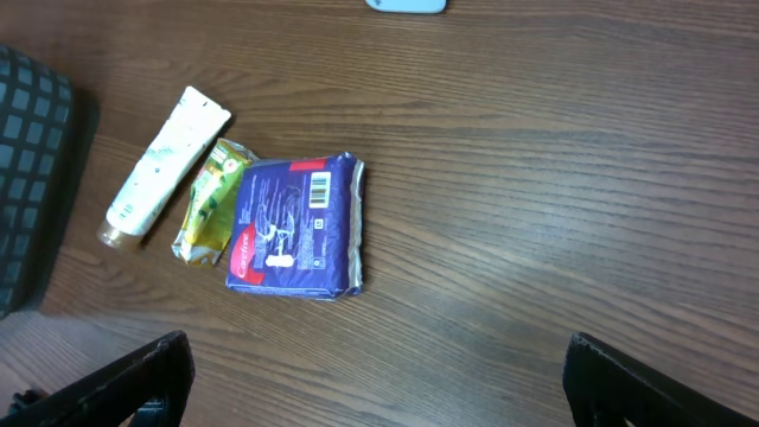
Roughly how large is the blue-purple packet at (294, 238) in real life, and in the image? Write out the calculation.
Actual span ≈ 12.3 cm
Opposite edges: (293, 296), (296, 161)
Span in the image = √((296 - 293)² + (296 - 161)²) = 135 px
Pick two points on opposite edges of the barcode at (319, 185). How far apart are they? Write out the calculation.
Actual span ≈ 3.3 cm
Opposite edges: (318, 208), (320, 171)
Span in the image = √((320 - 318)² + (208 - 171)²) = 37 px
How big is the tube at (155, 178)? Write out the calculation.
Actual span ≈ 20.8 cm
Opposite edges: (110, 245), (210, 99)
Span in the image = √((210 - 110)² + (245 - 99)²) = 177 px
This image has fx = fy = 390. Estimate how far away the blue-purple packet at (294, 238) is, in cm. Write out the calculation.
Distance = focal length × actual span / span in the image = 390 × 12.3 / 135 = 35.5 cm
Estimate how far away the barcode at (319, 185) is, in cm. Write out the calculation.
Distance = focal length × actual span / span in the image = 390 × 3.3 / 37 = 34.8 cm
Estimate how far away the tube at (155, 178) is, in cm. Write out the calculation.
Distance = focal length × actual span / span in the image = 390 × 20.8 / 177 = 45.8 cm
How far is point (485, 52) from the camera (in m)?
0.364
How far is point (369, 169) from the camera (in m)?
0.391
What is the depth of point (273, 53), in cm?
45.5
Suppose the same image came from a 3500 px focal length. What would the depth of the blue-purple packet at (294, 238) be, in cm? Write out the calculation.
Distance = focal length × actual span / span in the image = 3500 × 12.3 / 135 = 318.9 cm
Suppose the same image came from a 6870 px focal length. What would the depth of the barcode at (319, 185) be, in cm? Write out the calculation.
Distance = focal length × actual span / span in the image = 6870 × 3.3 / 37 = 612.7 cm
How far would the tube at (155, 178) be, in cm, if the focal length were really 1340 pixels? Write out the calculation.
Distance = focal length × actual span / span in the image = 1340 × 20.8 / 177 = 157.5 cm
